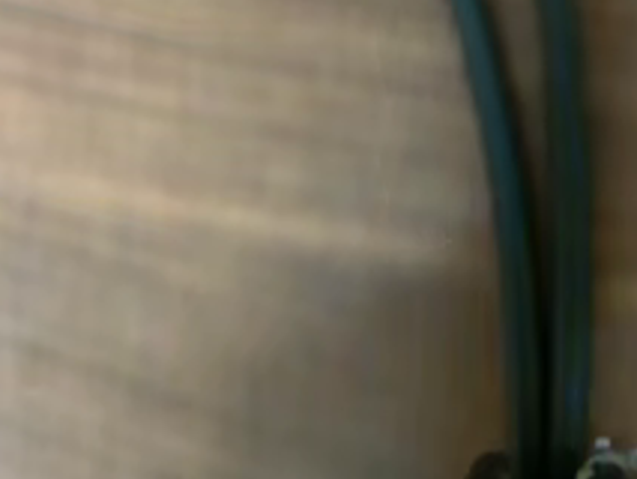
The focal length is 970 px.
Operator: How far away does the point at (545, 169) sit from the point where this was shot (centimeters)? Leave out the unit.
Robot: 9.9
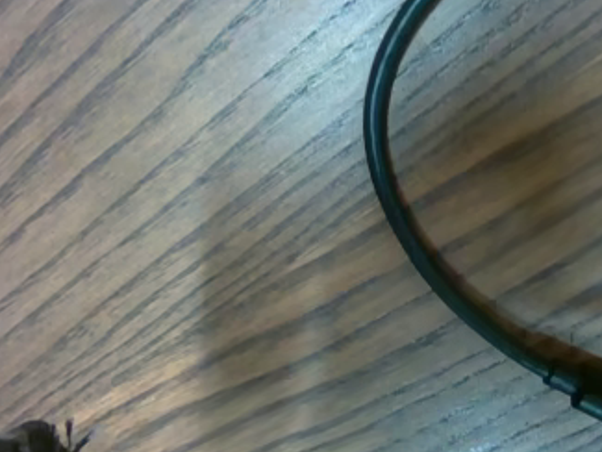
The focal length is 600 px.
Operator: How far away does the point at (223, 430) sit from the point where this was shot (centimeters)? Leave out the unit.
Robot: 15.7
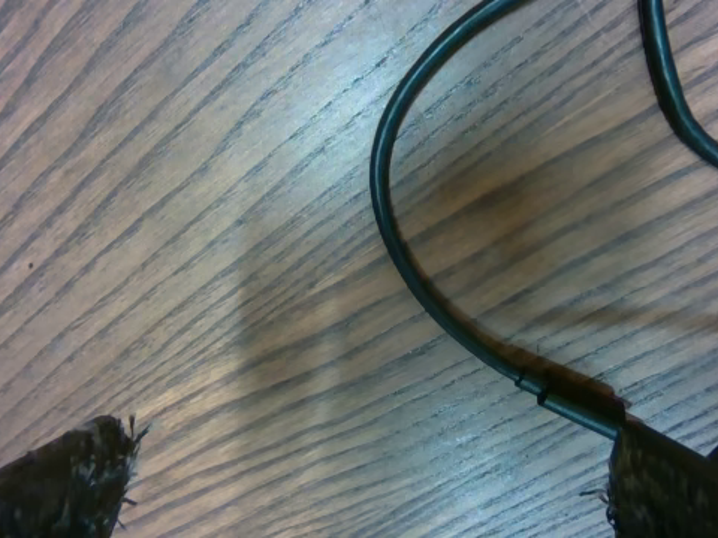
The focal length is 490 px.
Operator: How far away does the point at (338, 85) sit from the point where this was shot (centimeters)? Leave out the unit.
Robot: 12.6
